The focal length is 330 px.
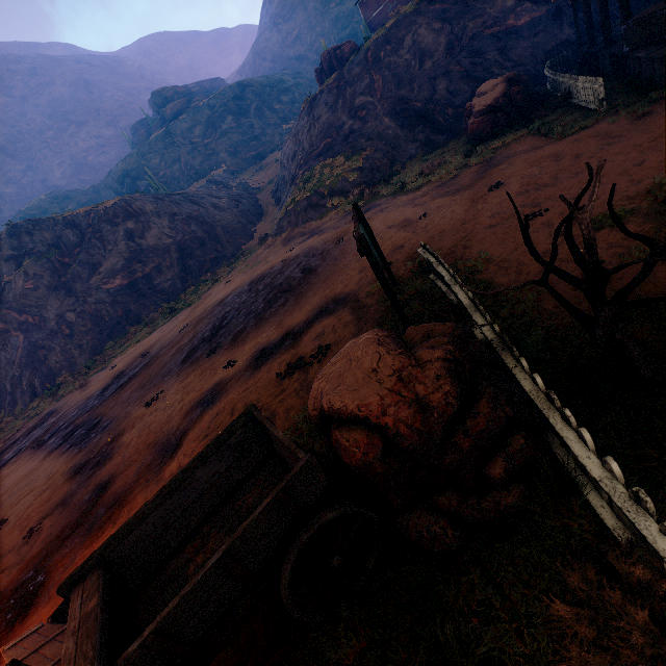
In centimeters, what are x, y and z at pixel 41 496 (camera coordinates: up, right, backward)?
(-498, -886, -1011)

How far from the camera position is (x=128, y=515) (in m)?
6.93

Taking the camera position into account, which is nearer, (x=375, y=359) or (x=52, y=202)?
(x=375, y=359)

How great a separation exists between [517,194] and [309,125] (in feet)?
84.5

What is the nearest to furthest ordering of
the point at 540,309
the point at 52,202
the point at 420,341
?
the point at 420,341, the point at 540,309, the point at 52,202

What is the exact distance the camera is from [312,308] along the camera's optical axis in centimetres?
1073

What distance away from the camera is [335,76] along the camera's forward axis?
28078mm

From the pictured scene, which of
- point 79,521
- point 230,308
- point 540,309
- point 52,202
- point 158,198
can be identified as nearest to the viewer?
point 540,309

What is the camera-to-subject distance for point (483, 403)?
3.33m

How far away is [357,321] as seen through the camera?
8.34m

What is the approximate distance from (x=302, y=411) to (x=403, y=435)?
12.8 feet

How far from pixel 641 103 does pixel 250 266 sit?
20.0m

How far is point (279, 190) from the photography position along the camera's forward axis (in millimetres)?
36156

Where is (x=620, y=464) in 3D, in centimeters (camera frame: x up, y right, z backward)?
(-127, 278, -322)

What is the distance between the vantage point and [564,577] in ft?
8.46

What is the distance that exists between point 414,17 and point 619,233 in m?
27.1

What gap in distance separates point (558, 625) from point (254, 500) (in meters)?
3.01

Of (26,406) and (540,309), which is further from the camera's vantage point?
(26,406)

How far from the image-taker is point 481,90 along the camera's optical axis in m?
16.7

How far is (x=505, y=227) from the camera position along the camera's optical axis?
8258 millimetres

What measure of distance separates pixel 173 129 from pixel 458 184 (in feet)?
201

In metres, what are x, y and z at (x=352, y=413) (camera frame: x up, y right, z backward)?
(-0.77, 0.18, -3.16)

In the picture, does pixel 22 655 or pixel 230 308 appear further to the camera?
pixel 230 308
